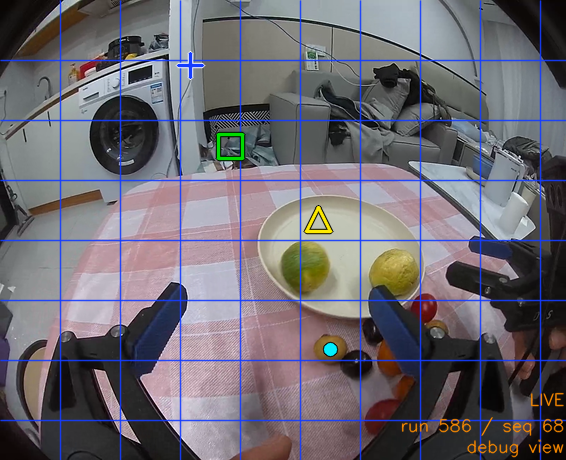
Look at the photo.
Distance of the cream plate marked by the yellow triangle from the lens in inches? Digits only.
12
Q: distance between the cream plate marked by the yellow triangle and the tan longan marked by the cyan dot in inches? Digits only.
7
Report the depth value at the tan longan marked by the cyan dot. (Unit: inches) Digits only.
6
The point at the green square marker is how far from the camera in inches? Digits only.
62
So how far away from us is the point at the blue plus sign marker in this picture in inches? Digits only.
34
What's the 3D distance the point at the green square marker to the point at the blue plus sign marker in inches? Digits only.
30
